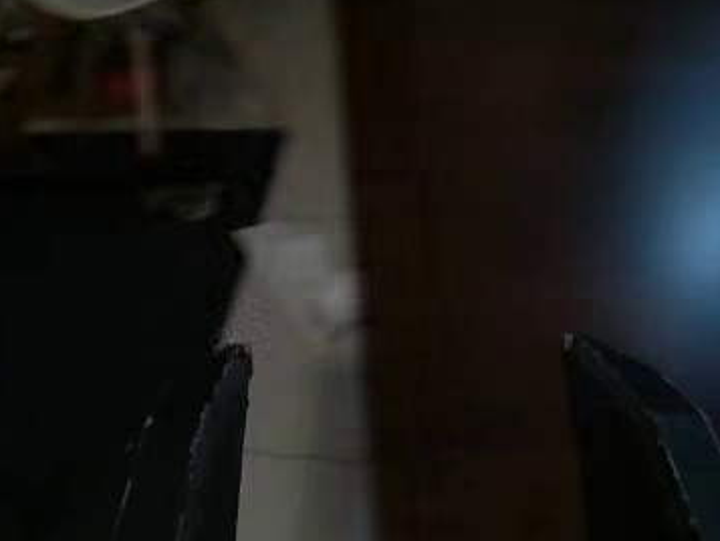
Input: Which is further into the scene, point <608, 437> or point <303, 515>?
A) point <608, 437>
B) point <303, 515>
Output: B
Input: i need the depth for point <686, 404>
A) 9 centimetres
B) 5 centimetres
Output: A
Input: Report the point-to-point distance between point <122, 499> and point <686, 404>.
A) 3 centimetres
B) 25 centimetres
C) 6 centimetres
D) 12 centimetres
Output: C
Input: Camera-to-point <122, 499> range?
A) 12 centimetres
B) 19 centimetres
C) 8 centimetres
D) 5 centimetres
Output: C
Input: I want to know how far point <692, 461> is from the camera.
A) 4 centimetres
B) 1 centimetre
C) 8 centimetres
D) 2 centimetres
Output: C
